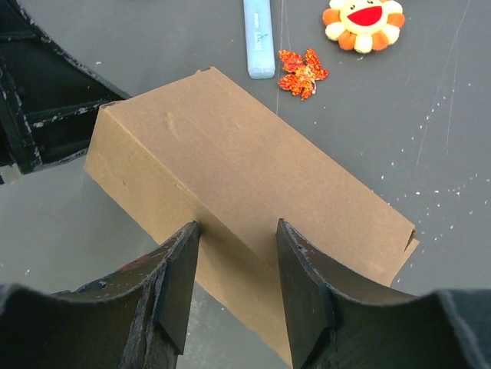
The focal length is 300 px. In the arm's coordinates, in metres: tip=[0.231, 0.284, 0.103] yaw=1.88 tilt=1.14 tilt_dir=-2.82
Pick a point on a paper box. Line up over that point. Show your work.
Paper box: pixel (192, 149)
Going straight down, the gripper lands at: (237, 227)
Offset right in the picture ≈ -0.024 m
Offset up in the picture ≈ 0.040 m
Picture right, in the arm's axes = (cos(yaw), sin(yaw)) = (cos(1.88), sin(1.88)) = (-0.304, 0.953)
Picture up, in the arm's axes = (-sin(yaw), cos(yaw)) = (-0.953, -0.304)
Move = offset right × picture right + offset up × picture up = -0.024 × (-0.304, 0.953) + 0.040 × (-0.953, -0.304) = (-0.031, -0.035) m
Goal = tip + move = (0.231, 0.284) + (-0.031, -0.035) = (0.200, 0.249) m
Distance to move = √((-0.031)² + (-0.035)²) = 0.047 m
Lined up already (within 0.02 m)? 0.047 ≥ 0.02, so no
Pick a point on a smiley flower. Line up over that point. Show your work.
Smiley flower: pixel (365, 26)
Going straight down, the gripper lands at: (237, 227)
Offset right in the picture ≈ 0.105 m
Offset up in the picture ≈ 0.180 m
Picture right, in the arm's axes = (cos(yaw), sin(yaw)) = (cos(1.88), sin(1.88)) = (-0.304, 0.953)
Picture up, in the arm's axes = (-sin(yaw), cos(yaw)) = (-0.953, -0.304)
Move = offset right × picture right + offset up × picture up = 0.105 × (-0.304, 0.953) + 0.180 × (-0.953, -0.304) = (-0.203, 0.045) m
Goal = tip + move = (0.231, 0.284) + (-0.203, 0.045) = (0.028, 0.329) m
Distance to move = √((-0.203)² + 0.045²) = 0.208 m
Lined up already (within 0.02 m)? 0.208 ≥ 0.02, so no
